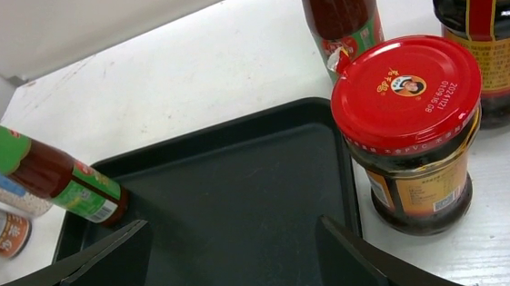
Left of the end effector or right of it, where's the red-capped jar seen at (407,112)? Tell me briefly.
For alignment with the red-capped jar seen at (407,112), the direction of travel is right.
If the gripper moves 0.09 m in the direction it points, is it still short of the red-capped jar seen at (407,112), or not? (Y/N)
N.
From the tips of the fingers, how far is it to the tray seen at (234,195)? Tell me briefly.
From the end effector fingertips to the tray seen at (234,195) it is 20 cm.
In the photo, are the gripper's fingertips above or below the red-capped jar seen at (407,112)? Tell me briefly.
The gripper's fingertips appear below the red-capped jar seen at (407,112) in the photo.
